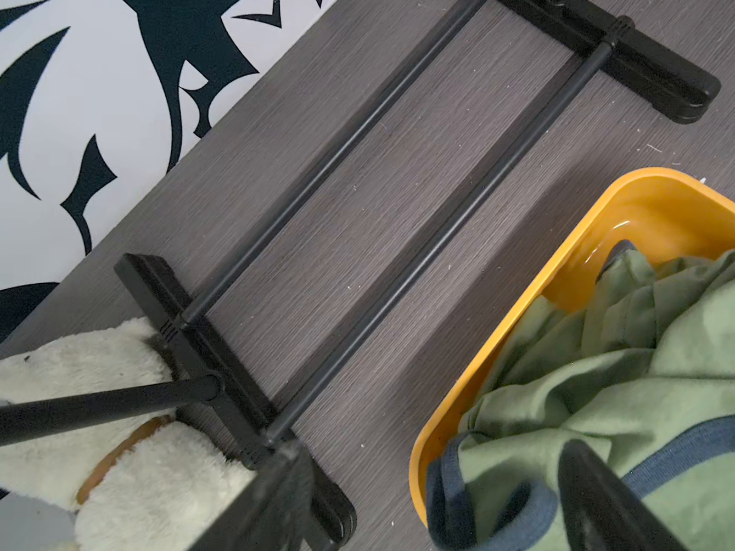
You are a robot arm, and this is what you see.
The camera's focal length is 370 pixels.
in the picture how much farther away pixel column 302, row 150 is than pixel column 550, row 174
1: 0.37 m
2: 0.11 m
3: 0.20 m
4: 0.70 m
2
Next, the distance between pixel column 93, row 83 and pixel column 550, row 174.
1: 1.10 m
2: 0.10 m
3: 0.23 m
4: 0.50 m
4
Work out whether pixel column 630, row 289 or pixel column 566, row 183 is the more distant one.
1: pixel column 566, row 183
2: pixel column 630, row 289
1
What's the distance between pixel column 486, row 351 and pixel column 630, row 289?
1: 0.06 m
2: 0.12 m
2
